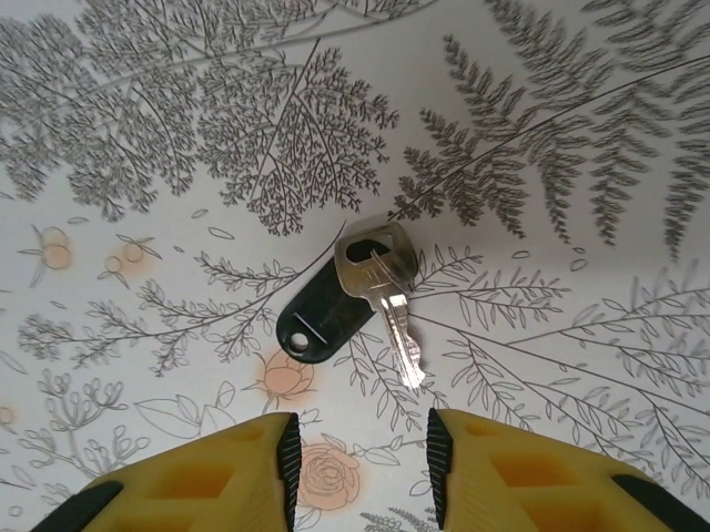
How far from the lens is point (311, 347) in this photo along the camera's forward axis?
142 millimetres

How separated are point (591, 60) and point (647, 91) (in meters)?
0.02

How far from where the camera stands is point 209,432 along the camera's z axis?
0.15m

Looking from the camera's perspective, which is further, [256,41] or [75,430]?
[75,430]

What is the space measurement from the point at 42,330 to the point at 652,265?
0.679 feet

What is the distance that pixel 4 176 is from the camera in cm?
15.1

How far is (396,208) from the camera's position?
0.13 metres

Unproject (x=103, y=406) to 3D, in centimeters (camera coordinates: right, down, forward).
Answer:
(-9.5, 5.2, 16.0)

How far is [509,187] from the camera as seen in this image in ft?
0.42

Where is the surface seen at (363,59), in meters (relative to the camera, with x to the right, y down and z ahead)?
(0.001, -0.061, 0.127)

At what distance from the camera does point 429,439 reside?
9.2 centimetres

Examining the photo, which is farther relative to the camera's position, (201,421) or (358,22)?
(201,421)

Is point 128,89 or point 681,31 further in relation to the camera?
point 128,89

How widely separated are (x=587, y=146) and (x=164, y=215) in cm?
13.3

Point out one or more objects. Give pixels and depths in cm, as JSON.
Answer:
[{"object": "black oval tag", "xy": [314, 317], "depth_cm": 14.0}, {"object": "floral table", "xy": [144, 277], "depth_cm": 14.9}]

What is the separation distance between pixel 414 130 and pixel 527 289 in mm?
59

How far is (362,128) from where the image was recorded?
13.1 cm

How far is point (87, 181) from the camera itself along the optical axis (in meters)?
0.15
